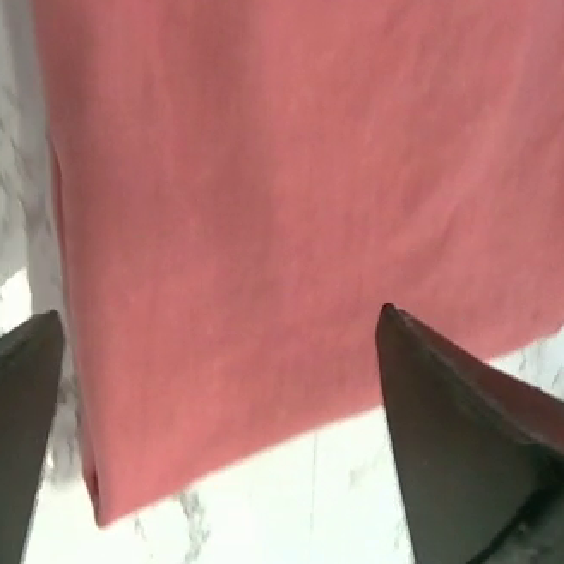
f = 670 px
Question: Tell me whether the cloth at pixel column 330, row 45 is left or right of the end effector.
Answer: right

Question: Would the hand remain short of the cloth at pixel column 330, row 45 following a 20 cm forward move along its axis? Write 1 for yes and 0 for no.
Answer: 0

